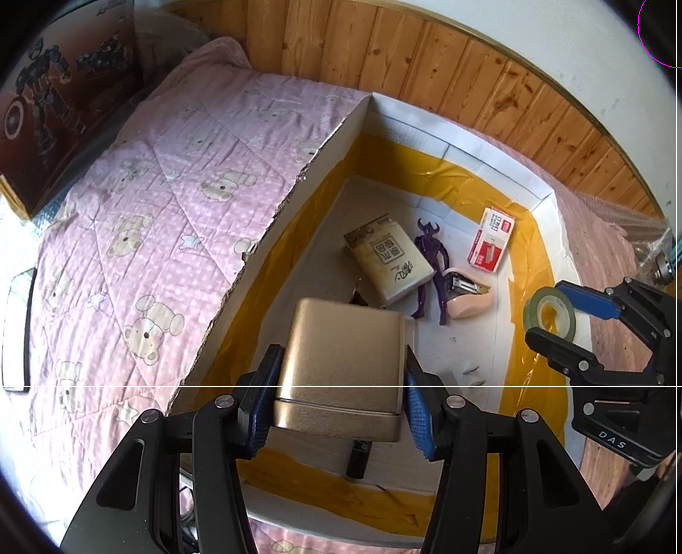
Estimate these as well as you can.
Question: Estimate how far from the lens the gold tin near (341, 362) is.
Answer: 85 mm

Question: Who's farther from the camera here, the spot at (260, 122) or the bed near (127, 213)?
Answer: the spot at (260, 122)

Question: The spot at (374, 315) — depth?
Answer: 96 mm

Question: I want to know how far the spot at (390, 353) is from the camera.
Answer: 88 mm

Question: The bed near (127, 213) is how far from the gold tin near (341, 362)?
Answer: 319 mm

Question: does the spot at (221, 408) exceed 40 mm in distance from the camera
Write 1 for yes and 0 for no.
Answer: 1

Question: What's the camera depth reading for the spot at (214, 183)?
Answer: 274 mm

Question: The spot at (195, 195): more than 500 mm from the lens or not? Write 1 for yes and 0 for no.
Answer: 0

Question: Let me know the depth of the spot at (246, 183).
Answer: 280 mm

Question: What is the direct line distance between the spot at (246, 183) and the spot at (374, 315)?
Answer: 254 mm

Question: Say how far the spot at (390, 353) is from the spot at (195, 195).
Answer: 282 mm

